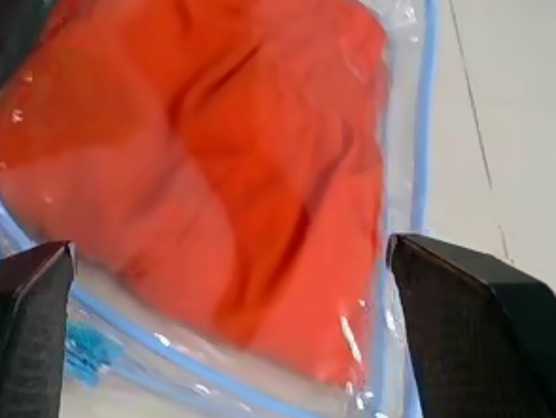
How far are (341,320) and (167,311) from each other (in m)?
0.07

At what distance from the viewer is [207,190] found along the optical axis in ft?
0.87

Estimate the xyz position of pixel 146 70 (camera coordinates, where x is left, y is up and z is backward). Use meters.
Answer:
(0.047, 0.049, -0.265)

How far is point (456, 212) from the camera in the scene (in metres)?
0.39

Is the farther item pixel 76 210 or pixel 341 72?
pixel 341 72

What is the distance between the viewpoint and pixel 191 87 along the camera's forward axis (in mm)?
274

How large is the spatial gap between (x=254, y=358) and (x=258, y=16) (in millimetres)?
138

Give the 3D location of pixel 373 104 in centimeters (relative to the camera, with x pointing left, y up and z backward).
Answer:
(-4.1, 4.6, -33.9)

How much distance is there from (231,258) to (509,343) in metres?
0.20

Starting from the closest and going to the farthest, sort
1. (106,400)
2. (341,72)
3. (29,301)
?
(29,301)
(106,400)
(341,72)

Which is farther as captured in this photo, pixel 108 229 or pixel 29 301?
pixel 108 229

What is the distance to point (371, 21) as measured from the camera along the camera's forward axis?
358 mm

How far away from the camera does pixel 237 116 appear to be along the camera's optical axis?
28.1cm

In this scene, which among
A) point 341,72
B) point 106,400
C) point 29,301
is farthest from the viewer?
point 341,72

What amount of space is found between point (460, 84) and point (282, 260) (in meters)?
0.23

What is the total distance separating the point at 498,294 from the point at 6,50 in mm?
149

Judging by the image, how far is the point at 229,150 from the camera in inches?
10.79

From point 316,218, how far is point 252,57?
6.9cm

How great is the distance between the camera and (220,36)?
29.0cm

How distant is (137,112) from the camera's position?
25.6cm

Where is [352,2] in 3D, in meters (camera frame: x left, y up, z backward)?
(-0.034, 0.096, -0.354)

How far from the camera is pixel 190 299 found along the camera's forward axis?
250mm
